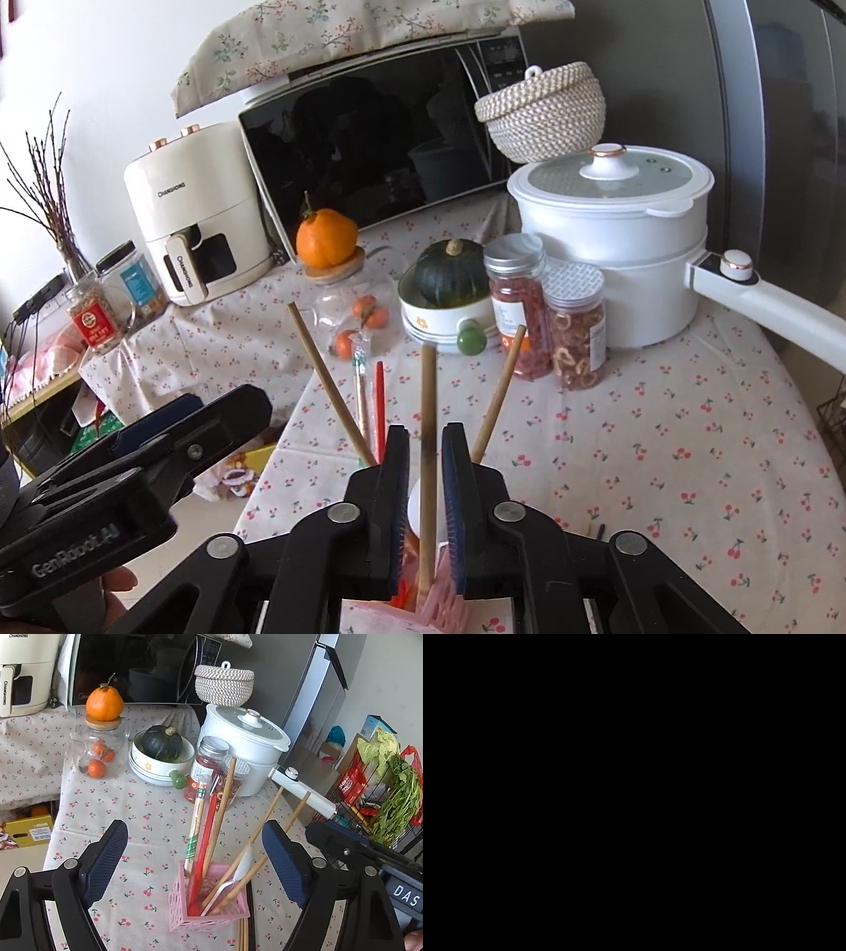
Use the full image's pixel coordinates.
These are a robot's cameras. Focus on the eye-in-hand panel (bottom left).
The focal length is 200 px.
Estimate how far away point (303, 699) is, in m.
0.59
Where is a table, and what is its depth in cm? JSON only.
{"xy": [144, 809], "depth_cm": 39.0}
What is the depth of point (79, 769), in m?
0.41
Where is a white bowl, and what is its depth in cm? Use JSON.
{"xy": [157, 771], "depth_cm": 42.2}
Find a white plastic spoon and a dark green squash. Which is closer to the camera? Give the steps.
White plastic spoon: at (243, 865), depth ≈ 19.6 cm
Dark green squash: at (162, 743), depth ≈ 43.6 cm
Comparison: 19.6 < 43.6
Closer to the camera: white plastic spoon
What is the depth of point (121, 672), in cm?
44.7
